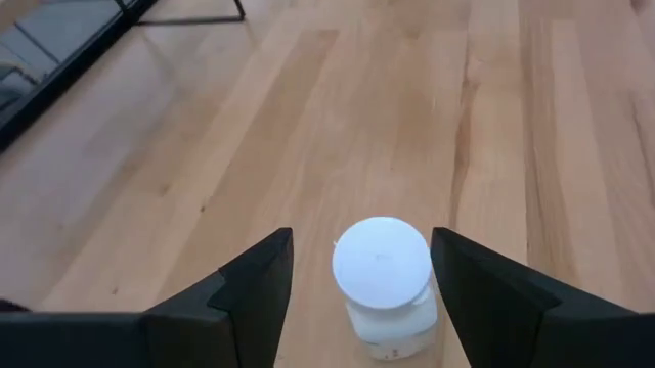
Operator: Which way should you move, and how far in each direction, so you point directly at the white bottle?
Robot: 0.9 cm to the right; 1.4 cm down.
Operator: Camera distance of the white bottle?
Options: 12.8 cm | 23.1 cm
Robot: 12.8 cm
